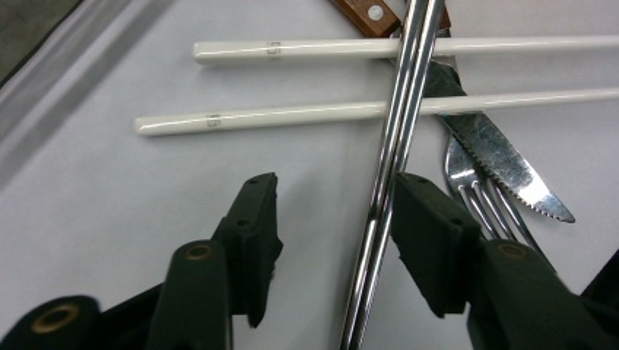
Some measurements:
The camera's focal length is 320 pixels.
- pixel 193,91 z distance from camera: 12.8 cm
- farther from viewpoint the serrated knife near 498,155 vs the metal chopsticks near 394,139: The serrated knife
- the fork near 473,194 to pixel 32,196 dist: 17.8 cm
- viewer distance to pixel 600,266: 13.7 cm
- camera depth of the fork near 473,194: 13.1 cm
